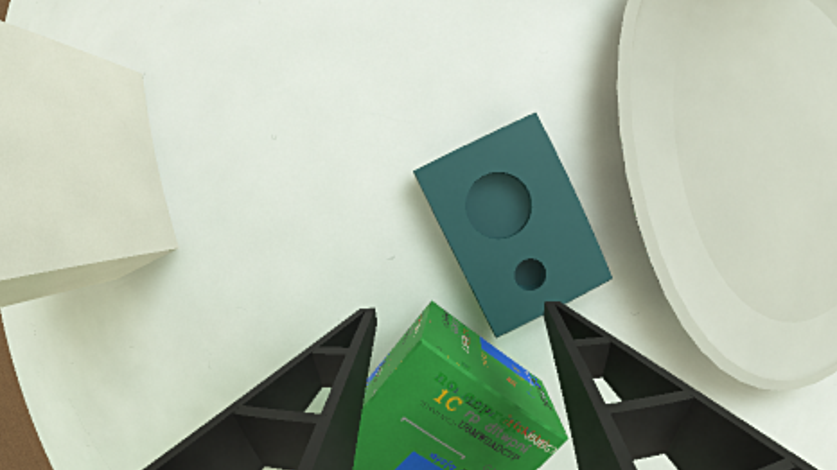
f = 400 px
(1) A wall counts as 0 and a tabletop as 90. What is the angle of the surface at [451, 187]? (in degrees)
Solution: 90
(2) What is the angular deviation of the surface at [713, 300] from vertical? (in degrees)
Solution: 71
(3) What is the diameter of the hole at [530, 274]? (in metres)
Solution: 0.010
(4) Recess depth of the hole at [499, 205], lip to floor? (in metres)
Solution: 0.004
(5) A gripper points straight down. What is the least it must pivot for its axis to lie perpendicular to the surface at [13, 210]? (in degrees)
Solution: 90
